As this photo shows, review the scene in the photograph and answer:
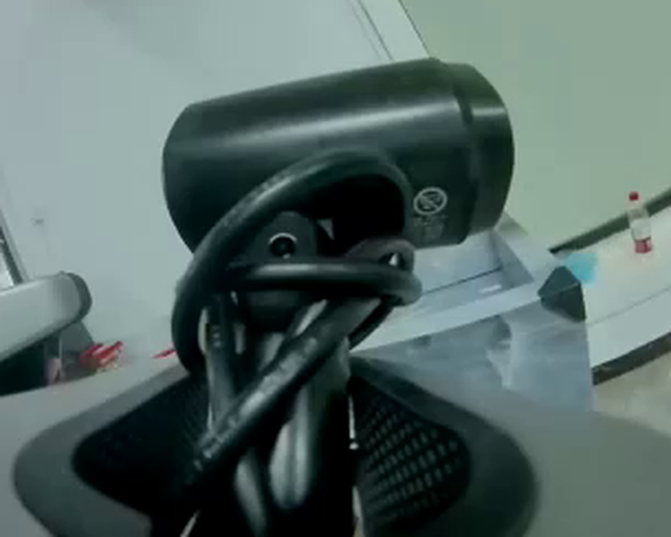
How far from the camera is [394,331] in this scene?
548 millimetres

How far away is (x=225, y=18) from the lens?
83.1 centimetres

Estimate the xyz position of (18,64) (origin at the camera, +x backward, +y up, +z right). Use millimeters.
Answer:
(-1042, 1015, -1668)

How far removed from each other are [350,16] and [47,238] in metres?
1.873

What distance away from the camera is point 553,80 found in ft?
2.902

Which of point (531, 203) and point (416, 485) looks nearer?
point (416, 485)

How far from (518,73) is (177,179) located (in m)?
1.167

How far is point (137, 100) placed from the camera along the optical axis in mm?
1002

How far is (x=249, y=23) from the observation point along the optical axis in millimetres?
829

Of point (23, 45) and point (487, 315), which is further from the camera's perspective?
point (23, 45)

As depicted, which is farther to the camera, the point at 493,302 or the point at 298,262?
the point at 493,302

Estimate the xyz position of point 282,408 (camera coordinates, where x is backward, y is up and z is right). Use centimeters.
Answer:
(-8.8, -3.8, -1.3)

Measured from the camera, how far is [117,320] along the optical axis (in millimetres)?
1483

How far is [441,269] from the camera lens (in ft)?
2.768

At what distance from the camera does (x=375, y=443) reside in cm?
10.0

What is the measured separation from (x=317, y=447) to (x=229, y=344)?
3.8cm

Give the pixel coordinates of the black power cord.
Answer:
(287, 331)

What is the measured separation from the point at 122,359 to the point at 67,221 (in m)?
0.827
